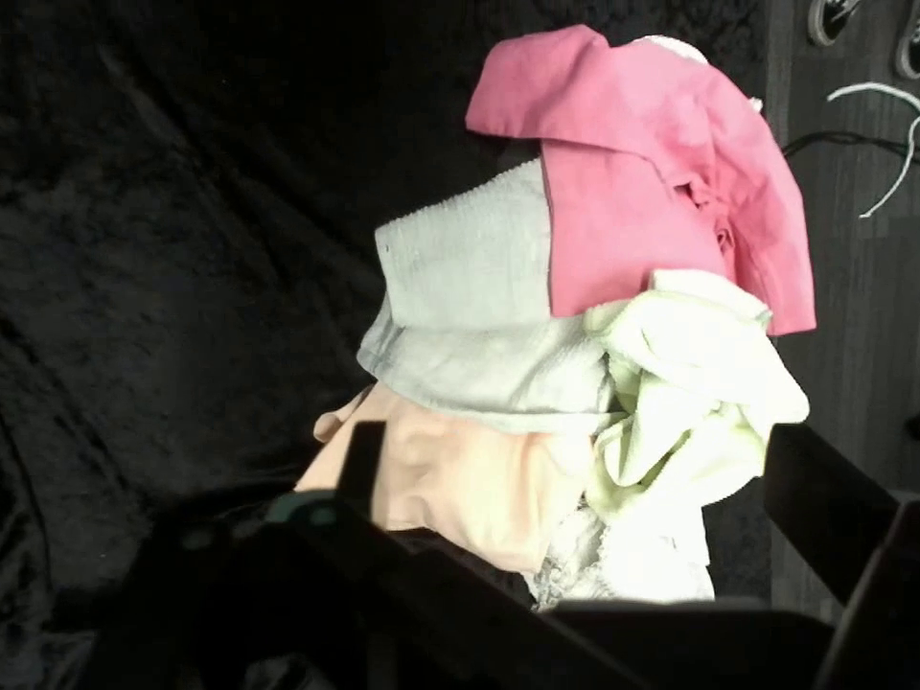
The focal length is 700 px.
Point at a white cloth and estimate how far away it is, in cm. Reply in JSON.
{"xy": [705, 386], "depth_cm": 43.3}
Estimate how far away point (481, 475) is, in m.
0.490
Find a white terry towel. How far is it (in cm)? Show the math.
Location: (463, 252)
Endpoints: (381, 266), (549, 239)
Size in pixels = √((549 − 381)² + (266 − 239)²) = 170 px
True size ≈ 11.0 cm
Distance from the camera = focal length × true size ÷ size in pixels = 700 × 11.0 ÷ 170 = 45.3 cm
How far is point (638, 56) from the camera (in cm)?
46.3
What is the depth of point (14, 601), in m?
0.468
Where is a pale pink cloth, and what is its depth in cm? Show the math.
Location: (671, 185)
Endpoints: (634, 294), (655, 44)
Size in pixels = √((655 − 634)² + (294 − 44)²) = 251 px
True size ≈ 17.2 cm
Distance from the camera = focal length × true size ÷ size in pixels = 700 × 17.2 ÷ 251 = 48.0 cm
